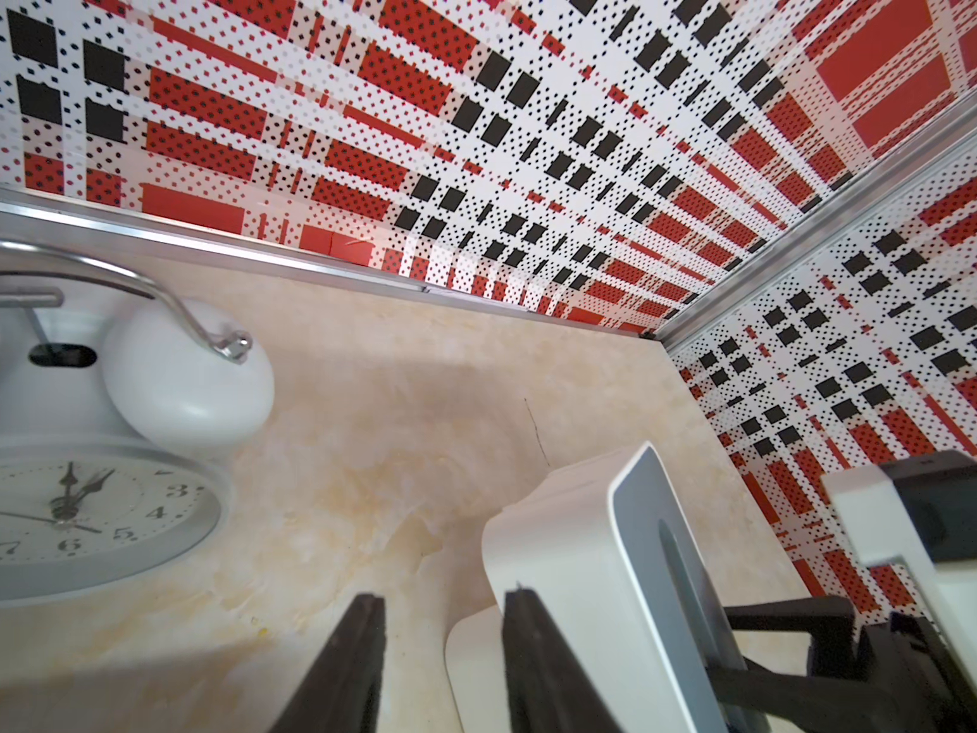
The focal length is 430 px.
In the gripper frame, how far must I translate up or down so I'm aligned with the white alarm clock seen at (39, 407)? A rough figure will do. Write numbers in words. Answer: Three centimetres up
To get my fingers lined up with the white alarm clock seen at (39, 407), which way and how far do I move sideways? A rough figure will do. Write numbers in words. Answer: Ten centimetres to the left
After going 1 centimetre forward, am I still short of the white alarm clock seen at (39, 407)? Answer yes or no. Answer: Yes
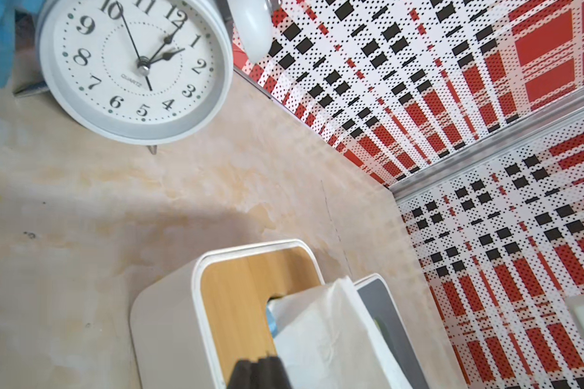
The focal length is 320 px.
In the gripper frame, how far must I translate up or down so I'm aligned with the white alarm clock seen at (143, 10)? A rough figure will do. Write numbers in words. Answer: Nine centimetres up
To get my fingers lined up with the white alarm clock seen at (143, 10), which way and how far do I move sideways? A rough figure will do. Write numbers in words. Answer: Six centimetres to the left
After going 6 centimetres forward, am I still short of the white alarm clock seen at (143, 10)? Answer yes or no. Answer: Yes
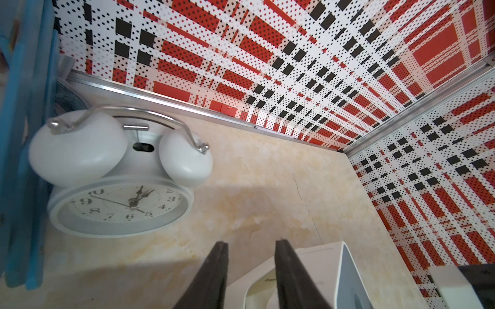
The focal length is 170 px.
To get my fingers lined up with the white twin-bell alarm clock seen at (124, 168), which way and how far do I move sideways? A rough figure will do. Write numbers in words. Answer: Nine centimetres to the left
